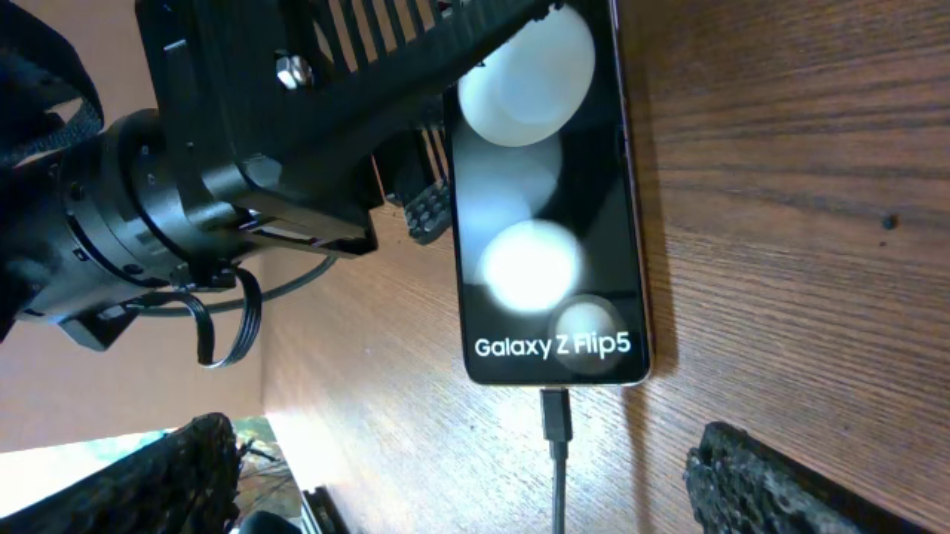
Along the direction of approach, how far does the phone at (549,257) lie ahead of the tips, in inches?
3.4 in ahead.
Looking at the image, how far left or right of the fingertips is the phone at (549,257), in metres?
About 0.028 m right.
